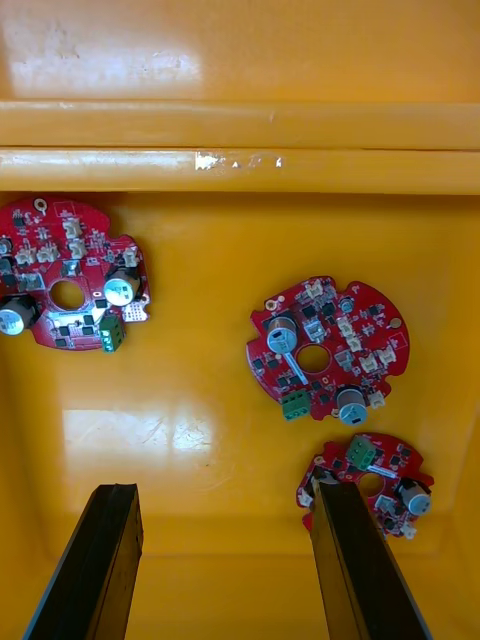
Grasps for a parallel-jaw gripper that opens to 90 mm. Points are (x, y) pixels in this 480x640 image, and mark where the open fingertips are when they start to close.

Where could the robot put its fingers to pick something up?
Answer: [[260, 379], [329, 449]]

